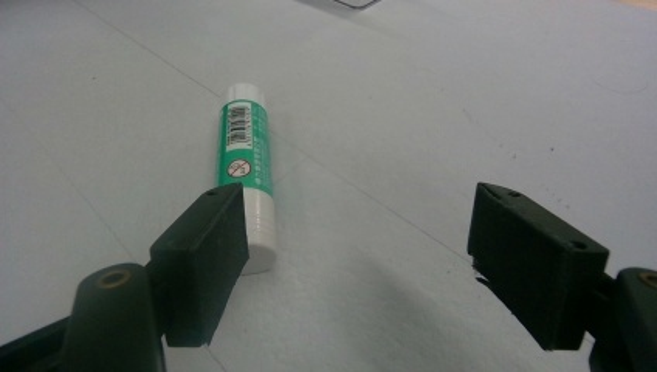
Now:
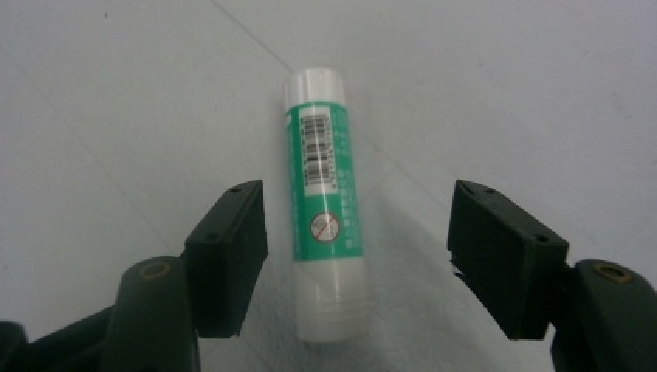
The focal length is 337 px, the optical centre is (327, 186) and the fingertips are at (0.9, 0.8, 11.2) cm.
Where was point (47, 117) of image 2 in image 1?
[22, 137]
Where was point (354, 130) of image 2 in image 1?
[275, 135]
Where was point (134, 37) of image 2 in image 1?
[112, 89]
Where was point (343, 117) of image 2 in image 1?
[262, 112]
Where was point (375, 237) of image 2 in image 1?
[289, 203]
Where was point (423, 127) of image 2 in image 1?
[329, 133]
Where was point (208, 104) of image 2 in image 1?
[162, 125]
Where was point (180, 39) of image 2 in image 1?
[148, 90]
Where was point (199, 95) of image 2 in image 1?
[156, 120]
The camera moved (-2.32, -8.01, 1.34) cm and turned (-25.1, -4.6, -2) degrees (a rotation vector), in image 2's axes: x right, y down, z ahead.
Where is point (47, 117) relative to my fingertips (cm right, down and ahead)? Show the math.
Same point in image 1: (22, 137)
Lens distortion: small
With the camera's turn undone = (22, 137) rotated by (25.1, 4.6, 2) degrees = (24, -38)
Shift in y = -38 − 117 = -155 px
Pixels from centre = -38 − 186 = -224 px
Depth = (focal length × move down − pixels from centre × move ahead) ÷ shift = (337 × (-8.01) − (-224) × 1.34) ÷ (-155) = (-2699.37 − (-300.16)) ÷ (-155) = -2399.21 ÷ (-155) = 15.5 cm
Right of the camera = (x − centre x) × depth ÷ focal length = (47 − 327) × 15.5 ÷ 337 = -12.9 cm
Down from the camera = (y − centre y) × depth ÷ focal length = (117 − 186) × 15.5 ÷ 337 = -3.2 cm
Offset = (right, down, depth) − fingertips = (-12.9, -3.2, 15.5) − (0.9, 0.8, 11.2) = (-13.8, -4.0, 4.3) cm
Would closing now pinch that exact spot? no
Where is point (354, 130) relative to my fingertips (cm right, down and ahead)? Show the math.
Same point in image 1: (275, 135)
Lens distortion: small
With the camera's turn undone = (275, 135) rotated by (25.1, 4.6, 2) degrees = (301, -39)
Shift in y = -39 − 130 = -169 px
Pixels from centre = -39 − 186 = -225 px
Depth = (focal length × move down − pixels from centre × move ahead) ÷ shift = (337 × (-8.01) − (-225) × 1.34) ÷ (-169) = (-2699.37 − (-301.5)) ÷ (-169) = -2397.87 ÷ (-169) = 14.2 cm
Right of the camera = (x − centre x) × depth ÷ focal length = (354 − 327) × 14.2 ÷ 337 = 1.1 cm
Down from the camera = (y − centre y) × depth ÷ focal length = (130 − 186) × 14.2 ÷ 337 = -2.4 cm
Offset = (right, down, depth) − fingertips = (1.1, -2.4, 14.2) − (0.9, 0.8, 11.2) = (0.2, -3.2, 3.0) cm
Would closing now pinch that exact spot? no
